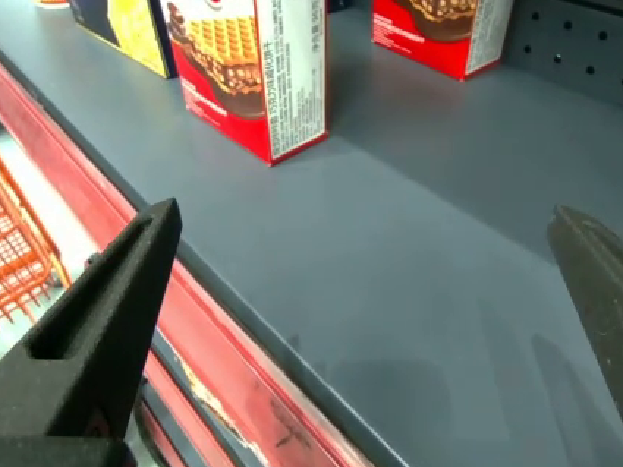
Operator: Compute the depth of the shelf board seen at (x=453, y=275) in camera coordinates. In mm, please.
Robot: The shelf board seen at (x=453, y=275) appears at a camera distance of 235 mm.
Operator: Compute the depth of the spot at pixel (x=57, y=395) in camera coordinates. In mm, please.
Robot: The spot at pixel (x=57, y=395) appears at a camera distance of 70 mm.
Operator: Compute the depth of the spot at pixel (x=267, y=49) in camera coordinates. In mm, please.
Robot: The spot at pixel (x=267, y=49) appears at a camera distance of 263 mm.
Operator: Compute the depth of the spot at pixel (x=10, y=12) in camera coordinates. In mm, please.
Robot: The spot at pixel (x=10, y=12) appears at a camera distance of 527 mm.
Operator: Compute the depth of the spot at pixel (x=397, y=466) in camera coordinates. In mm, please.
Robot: The spot at pixel (x=397, y=466) appears at a camera distance of 173 mm.
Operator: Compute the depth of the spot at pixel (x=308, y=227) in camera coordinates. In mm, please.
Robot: The spot at pixel (x=308, y=227) appears at a camera distance of 268 mm.
